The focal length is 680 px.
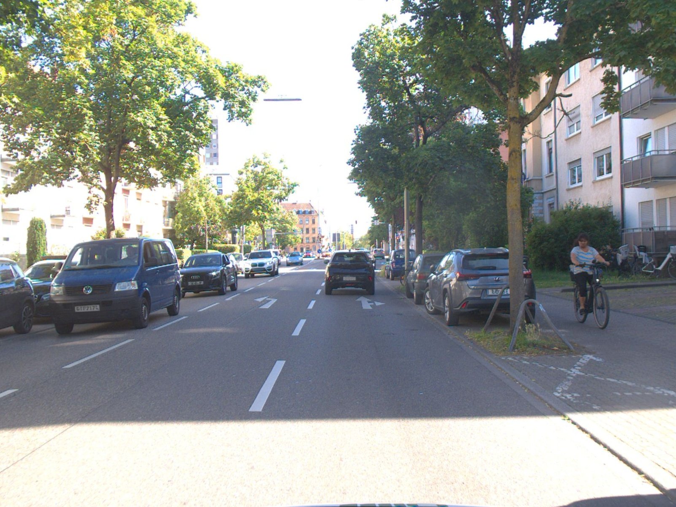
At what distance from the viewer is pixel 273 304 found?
19667 mm

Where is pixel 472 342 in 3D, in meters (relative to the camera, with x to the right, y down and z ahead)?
(2.29, 1.44, 11.50)

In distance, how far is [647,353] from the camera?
31.1 feet

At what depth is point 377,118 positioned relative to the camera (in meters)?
24.6

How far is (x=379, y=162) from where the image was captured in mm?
23937

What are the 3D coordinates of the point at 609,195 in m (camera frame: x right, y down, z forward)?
(13.35, -2.73, 33.14)

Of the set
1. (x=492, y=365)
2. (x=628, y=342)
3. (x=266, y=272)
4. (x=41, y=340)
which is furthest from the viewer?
(x=266, y=272)

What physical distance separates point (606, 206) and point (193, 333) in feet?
78.5

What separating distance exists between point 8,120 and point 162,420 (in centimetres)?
1745

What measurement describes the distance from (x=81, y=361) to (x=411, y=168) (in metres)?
14.2

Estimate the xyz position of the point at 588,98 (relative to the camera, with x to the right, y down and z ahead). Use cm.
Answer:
(1319, -778, 3549)

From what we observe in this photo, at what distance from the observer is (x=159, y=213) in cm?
7358

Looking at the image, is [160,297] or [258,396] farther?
[160,297]

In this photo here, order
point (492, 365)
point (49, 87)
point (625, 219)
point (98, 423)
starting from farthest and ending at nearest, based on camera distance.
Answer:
1. point (625, 219)
2. point (49, 87)
3. point (492, 365)
4. point (98, 423)

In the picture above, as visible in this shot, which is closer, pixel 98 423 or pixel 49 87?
pixel 98 423

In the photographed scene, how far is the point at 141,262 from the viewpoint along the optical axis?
52.7ft

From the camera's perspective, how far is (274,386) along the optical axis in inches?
309

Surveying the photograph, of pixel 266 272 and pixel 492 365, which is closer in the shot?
pixel 492 365

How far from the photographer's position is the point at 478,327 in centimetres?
1343

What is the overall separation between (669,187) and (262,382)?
23968 millimetres

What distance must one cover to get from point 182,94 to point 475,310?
39.7 feet

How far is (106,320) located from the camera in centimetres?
1427

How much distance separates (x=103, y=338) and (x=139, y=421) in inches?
300
